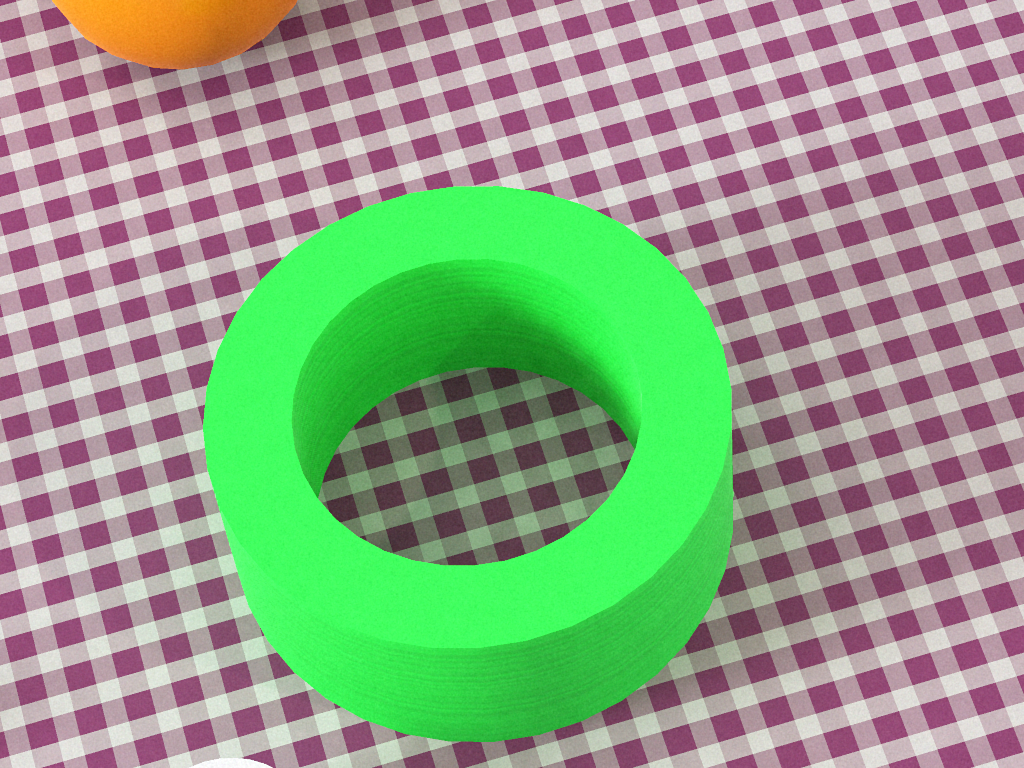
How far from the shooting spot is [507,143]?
84.8cm

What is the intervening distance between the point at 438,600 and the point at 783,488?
0.101 m

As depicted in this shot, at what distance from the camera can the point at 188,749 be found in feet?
2.539

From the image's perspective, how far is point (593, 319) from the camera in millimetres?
776

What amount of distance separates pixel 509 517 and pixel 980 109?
0.156 m

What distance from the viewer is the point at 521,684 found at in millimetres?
747

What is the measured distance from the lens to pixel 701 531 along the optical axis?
2.449 feet

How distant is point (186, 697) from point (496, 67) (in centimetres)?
18.1

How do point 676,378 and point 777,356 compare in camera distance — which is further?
point 777,356

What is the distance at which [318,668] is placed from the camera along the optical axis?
2.507 feet

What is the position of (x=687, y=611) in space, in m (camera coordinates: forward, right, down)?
(0.767, 0.038, 0.050)

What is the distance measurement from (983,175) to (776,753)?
15.8cm

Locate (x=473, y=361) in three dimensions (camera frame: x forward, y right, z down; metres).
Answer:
(0.815, -0.009, -0.005)

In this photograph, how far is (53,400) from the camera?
0.820 m

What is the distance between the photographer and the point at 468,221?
78.1 centimetres

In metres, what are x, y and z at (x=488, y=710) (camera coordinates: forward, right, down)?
(0.756, -0.005, 0.070)

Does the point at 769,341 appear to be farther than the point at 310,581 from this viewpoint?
Yes

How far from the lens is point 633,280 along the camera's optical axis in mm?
770

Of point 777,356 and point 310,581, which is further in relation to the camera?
point 777,356

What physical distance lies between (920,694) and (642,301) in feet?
0.347

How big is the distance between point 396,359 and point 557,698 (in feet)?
0.310
